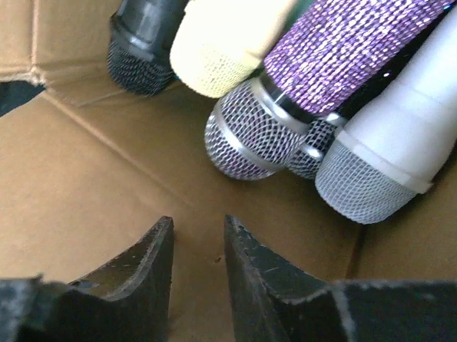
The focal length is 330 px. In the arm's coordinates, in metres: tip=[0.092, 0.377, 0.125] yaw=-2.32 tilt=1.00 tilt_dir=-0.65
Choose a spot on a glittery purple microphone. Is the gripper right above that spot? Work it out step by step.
Glittery purple microphone: pixel (349, 34)
Where the gripper would land: (202, 223)
Offset right in the picture: about 0.065 m
Offset up in the picture: about 0.077 m
Picture right, in the arm's axes = (cos(yaw), sin(yaw)) = (cos(-2.32), sin(-2.32)) = (-0.681, -0.732)
Picture up, in the arm's axes = (-sin(yaw), cos(yaw)) = (0.732, -0.681)
Move = offset right * picture right + offset up * picture up = 0.065 * (-0.681, -0.732) + 0.077 * (0.732, -0.681) = (0.012, -0.100) m
Goal = tip + move = (0.092, 0.377) + (0.012, -0.100) = (0.104, 0.277) m
Length of the move = sqrt(0.012^2 + (-0.100)^2) = 0.101 m
Lined up (within 0.02 m)? 0.101 >= 0.02, so no
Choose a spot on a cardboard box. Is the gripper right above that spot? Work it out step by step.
Cardboard box: pixel (51, 192)
Where the gripper would land: (202, 223)
Offset right in the picture: about -0.070 m
Offset up in the picture: about 0.015 m
Picture right, in the arm's axes = (cos(yaw), sin(yaw)) = (cos(-2.32), sin(-2.32)) = (-0.681, -0.732)
Picture up, in the arm's axes = (-sin(yaw), cos(yaw)) = (0.732, -0.681)
Move = offset right * picture right + offset up * picture up = -0.070 * (-0.681, -0.732) + 0.015 * (0.732, -0.681) = (0.059, 0.041) m
Goal = tip + move = (0.092, 0.377) + (0.059, 0.041) = (0.151, 0.418) m
Length of the move = sqrt(0.059^2 + 0.041^2) = 0.072 m
Lined up (within 0.02 m)? 0.072 >= 0.02, so no
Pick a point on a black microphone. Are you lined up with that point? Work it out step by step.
Black microphone: pixel (145, 21)
Where the gripper would land: (202, 223)
Offset right in the picture: about -0.029 m
Offset up in the picture: about 0.106 m
Picture right, in the arm's axes = (cos(yaw), sin(yaw)) = (cos(-2.32), sin(-2.32)) = (-0.681, -0.732)
Picture up, in the arm's axes = (-sin(yaw), cos(yaw)) = (0.732, -0.681)
Move = offset right * picture right + offset up * picture up = -0.029 * (-0.681, -0.732) + 0.106 * (0.732, -0.681) = (0.097, -0.051) m
Goal = tip + move = (0.092, 0.377) + (0.097, -0.051) = (0.189, 0.326) m
Length of the move = sqrt(0.097^2 + (-0.051)^2) = 0.110 m
Lined up (within 0.02 m)? 0.110 >= 0.02, so no
